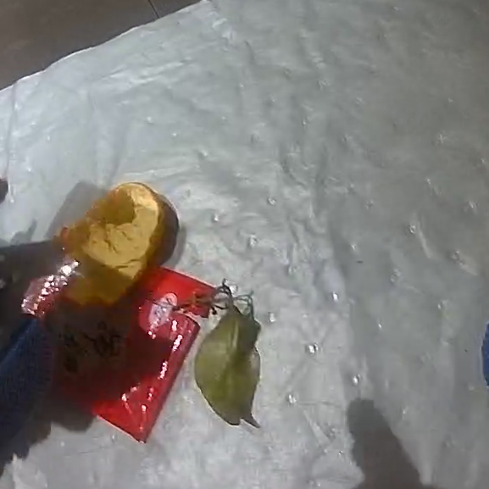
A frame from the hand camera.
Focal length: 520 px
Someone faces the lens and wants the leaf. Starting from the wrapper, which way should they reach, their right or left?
left
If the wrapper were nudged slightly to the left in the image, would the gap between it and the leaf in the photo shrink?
no
